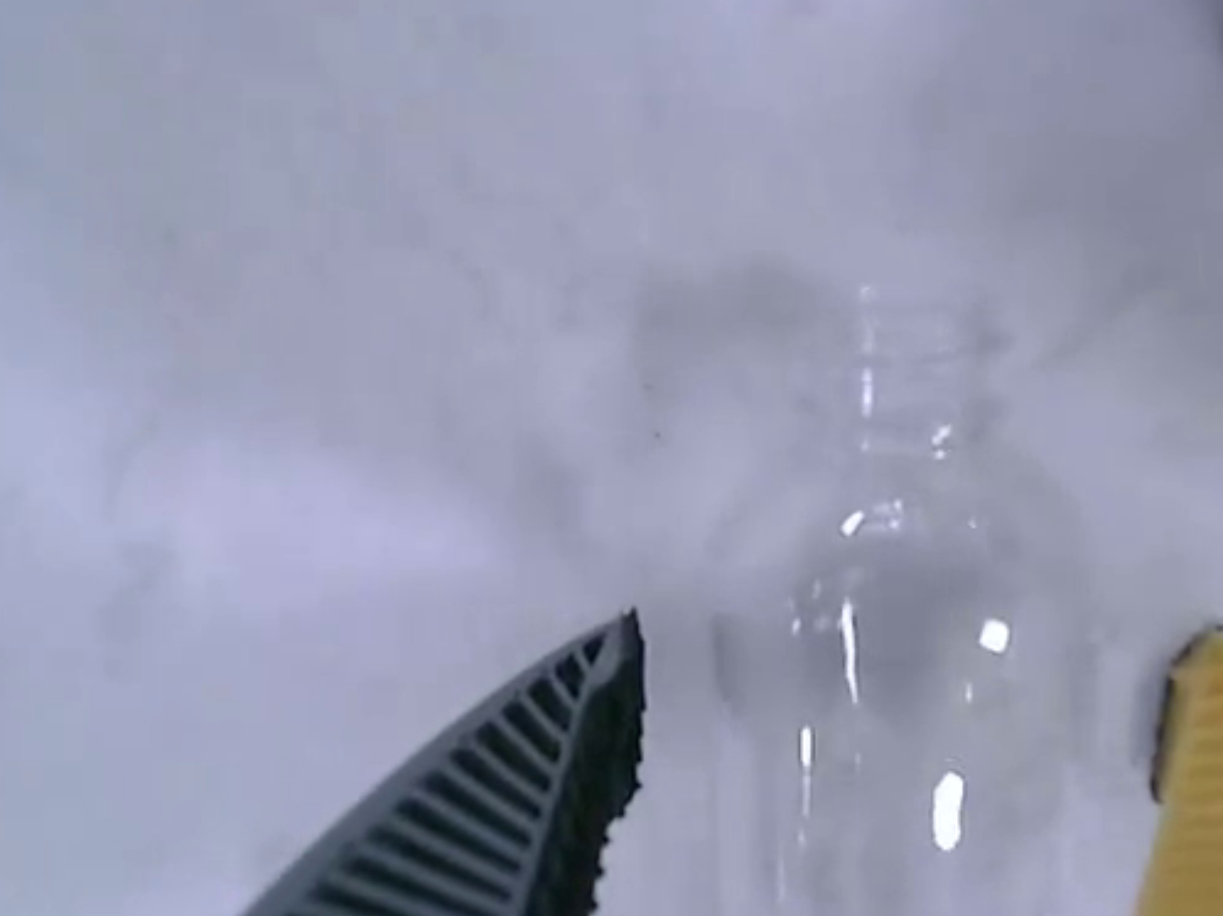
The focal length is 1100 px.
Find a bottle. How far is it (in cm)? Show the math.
Position in the image: (900, 654)
Edges: (715, 661), (1086, 661)
Apparent span = 1086 - 715 = 371 px
Physical span ≈ 5.1 cm
Depth = focal length × physical span / apparent span = 1100 × 5.1 / 371 = 15.1 cm
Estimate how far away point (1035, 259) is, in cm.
13.5
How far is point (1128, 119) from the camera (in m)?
0.131
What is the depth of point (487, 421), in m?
0.134
